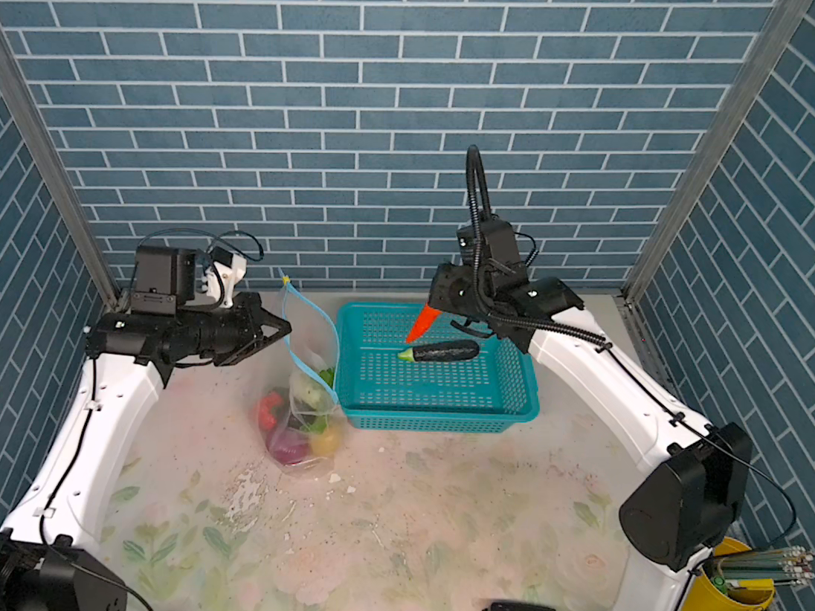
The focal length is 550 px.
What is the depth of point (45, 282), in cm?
101.8
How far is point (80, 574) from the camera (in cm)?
40.5
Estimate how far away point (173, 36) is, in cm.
84.8
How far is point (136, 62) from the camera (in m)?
0.88
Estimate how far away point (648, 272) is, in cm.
122.2
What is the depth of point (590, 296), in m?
1.25
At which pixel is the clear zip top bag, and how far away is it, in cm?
(308, 428), 83.8 cm
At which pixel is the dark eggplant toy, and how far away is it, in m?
(422, 354), 1.084 m
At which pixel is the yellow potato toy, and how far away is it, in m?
(329, 439), 0.912 m
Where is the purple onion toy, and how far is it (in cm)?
(288, 446), 91.8 cm
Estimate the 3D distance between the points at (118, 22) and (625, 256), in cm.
106.8
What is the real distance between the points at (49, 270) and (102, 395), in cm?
66.7
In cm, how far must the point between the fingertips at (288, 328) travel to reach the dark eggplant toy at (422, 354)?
39.6
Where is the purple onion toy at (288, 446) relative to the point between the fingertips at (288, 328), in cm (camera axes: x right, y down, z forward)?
-1.8, 19.5, 15.4
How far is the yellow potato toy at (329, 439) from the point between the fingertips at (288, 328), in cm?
24.0
